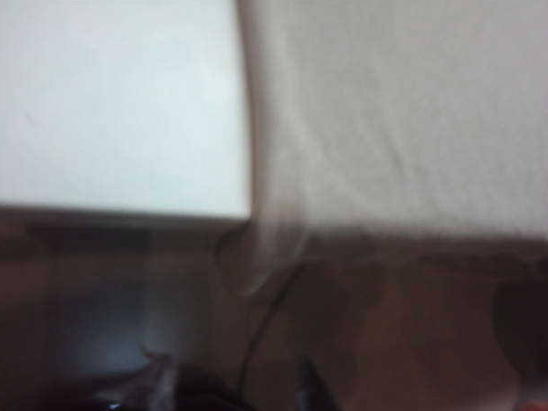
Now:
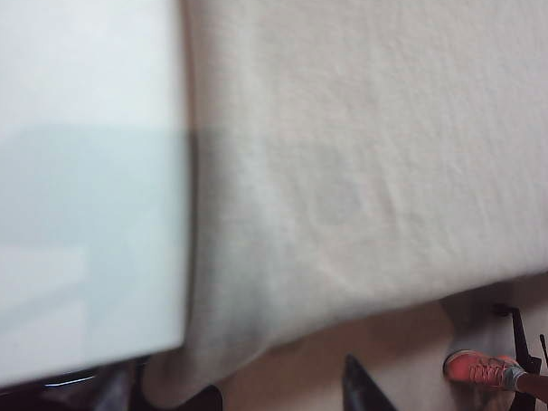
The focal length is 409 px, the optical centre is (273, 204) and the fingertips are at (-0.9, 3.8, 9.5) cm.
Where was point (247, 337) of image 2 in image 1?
[293, 219]
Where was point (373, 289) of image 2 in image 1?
[388, 212]
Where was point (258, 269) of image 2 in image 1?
[296, 174]
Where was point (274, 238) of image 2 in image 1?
[307, 157]
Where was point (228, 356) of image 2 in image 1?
[281, 234]
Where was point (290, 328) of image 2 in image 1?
[324, 222]
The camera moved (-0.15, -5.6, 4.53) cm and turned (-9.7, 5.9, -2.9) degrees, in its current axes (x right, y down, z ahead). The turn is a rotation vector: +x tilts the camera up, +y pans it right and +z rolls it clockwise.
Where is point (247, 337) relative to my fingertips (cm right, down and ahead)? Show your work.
Same point in image 1: (293, 219)
Lens distortion: small
Without the rotation = (293, 219) rotated by (9.7, -5.9, 2.9) degrees = (252, 149)
Parallax in y = 149 − 337 = -188 px
Pixels from centre = 149 − 204 = -55 px
Depth = (focal length × move down − pixels from centre × move ahead) ÷ parallax = (409 × (-5.6) − (-55) × 4.53) ÷ (-188) = (-2290.4 − (-249.15)) ÷ (-188) = -2041.25 ÷ (-188) = 10.9 cm
Right of the camera = (x − centre x) × depth ÷ focal length = (247 − 273) × 10.9 ÷ 409 = -0.7 cm
Down from the camera = (y − centre y) × depth ÷ focal length = (337 − 204) × 10.9 ÷ 409 = 3.5 cm
From the fingertips = (right, down, depth) − fingertips = (-0.7, 3.5, 10.9) − (-0.9, 3.8, 9.5) = (0.2, -0.3, 1.4) cm
Is that point where the fingertips would close? maybe
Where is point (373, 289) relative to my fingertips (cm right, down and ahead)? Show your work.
Same point in image 1: (388, 212)
Lens distortion: small
Without the rotation = (388, 212) rotated by (9.7, -5.9, 2.9) degrees = (346, 148)
Parallax in y = 148 − 289 = -141 px
Pixels from centre = 148 − 204 = -56 px
Depth = (focal length × move down − pixels from centre × move ahead) ÷ parallax = (409 × (-5.6) − (-56) × 4.53) ÷ (-141) = (-2290.4 − (-253.68)) ÷ (-141) = -2036.72 ÷ (-141) = 14.4 cm
Right of the camera = (x − centre x) × depth ÷ focal length = (373 − 273) × 14.4 ÷ 409 = 3.5 cm
Down from the camera = (y − centre y) × depth ÷ focal length = (289 − 204) × 14.4 ÷ 409 = 3.0 cm
From the fingertips = (right, down, depth) − fingertips = (3.5, 3.0, 14.4) − (-0.9, 3.8, 9.5) = (4.4, -0.8, 4.9) cm
Is that point where the fingertips would close? no
